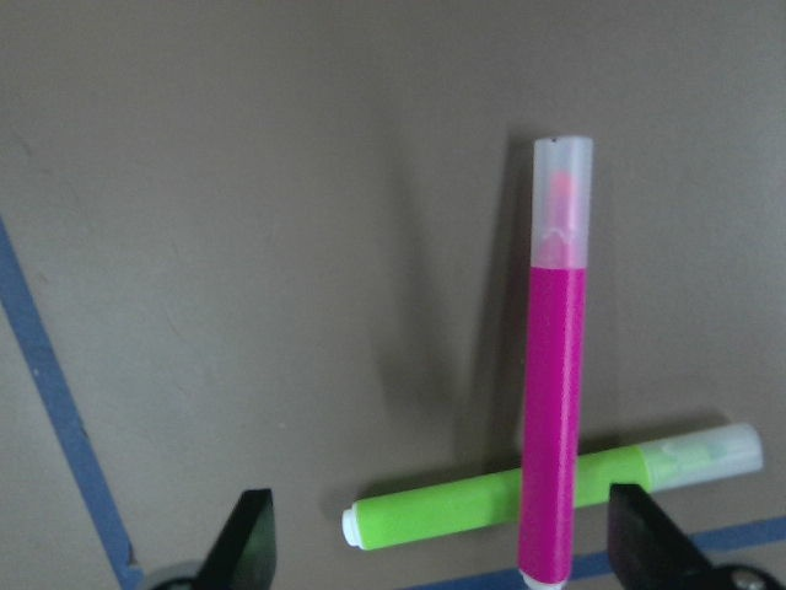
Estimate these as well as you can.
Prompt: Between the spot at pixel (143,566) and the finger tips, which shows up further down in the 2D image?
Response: The spot at pixel (143,566)

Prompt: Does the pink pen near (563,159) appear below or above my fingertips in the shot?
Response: Above

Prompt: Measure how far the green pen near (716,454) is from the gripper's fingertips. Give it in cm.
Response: 9.0 centimetres

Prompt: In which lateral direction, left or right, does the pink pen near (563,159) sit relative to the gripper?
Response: Right

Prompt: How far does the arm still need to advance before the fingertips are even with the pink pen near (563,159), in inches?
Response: 0.2 inches

